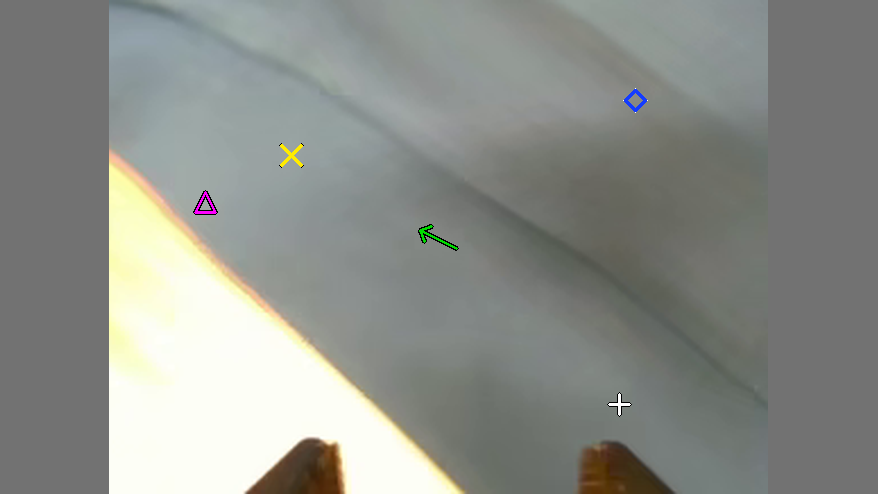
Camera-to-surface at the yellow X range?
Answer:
7.8 inches
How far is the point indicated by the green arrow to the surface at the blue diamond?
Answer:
2.5 inches
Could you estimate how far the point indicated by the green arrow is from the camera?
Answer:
7.5 inches
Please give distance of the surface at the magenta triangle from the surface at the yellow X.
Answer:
1.1 inches
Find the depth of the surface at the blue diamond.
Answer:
7.1 inches
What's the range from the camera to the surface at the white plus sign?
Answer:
7.1 inches
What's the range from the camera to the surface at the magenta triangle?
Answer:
7.9 inches
